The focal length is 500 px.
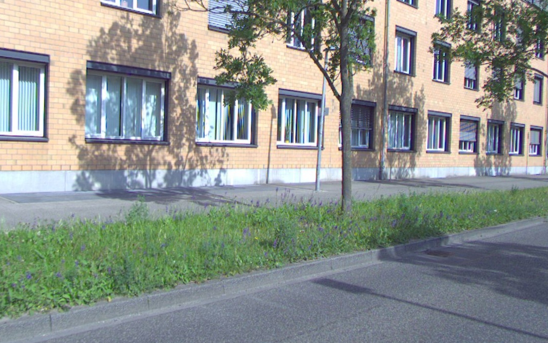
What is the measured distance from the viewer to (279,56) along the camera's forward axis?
58.7 ft

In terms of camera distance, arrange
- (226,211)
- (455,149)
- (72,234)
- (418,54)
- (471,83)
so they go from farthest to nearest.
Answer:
(471,83) > (455,149) > (418,54) > (226,211) > (72,234)

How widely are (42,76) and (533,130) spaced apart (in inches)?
1370

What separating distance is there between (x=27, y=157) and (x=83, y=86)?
2288 mm

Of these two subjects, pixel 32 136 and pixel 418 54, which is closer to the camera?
pixel 32 136

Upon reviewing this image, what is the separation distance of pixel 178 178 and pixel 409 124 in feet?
49.1

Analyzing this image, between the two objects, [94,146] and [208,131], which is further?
[208,131]

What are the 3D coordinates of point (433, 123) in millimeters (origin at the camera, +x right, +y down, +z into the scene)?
(8267, -2449, 28005)

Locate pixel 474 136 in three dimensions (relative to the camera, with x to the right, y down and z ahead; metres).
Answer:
(11.32, -1.99, 30.94)

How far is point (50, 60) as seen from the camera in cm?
1168

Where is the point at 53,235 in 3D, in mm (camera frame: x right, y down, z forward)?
(-2840, 805, 6177)

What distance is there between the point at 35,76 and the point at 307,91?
10273 millimetres

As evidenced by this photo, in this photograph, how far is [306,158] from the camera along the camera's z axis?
1932 centimetres

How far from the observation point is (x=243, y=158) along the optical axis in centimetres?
1687

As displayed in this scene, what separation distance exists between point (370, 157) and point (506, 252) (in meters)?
14.0

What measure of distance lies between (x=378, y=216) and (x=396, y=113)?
52.6 feet

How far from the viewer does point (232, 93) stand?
9.50m

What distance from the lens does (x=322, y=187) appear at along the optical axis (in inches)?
656

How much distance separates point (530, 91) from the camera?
3674cm

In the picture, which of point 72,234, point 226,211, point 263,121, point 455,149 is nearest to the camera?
point 72,234

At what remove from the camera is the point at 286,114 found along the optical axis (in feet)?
61.9

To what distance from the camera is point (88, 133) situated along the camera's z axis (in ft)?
42.3

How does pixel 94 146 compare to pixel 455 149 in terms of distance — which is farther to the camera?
pixel 455 149
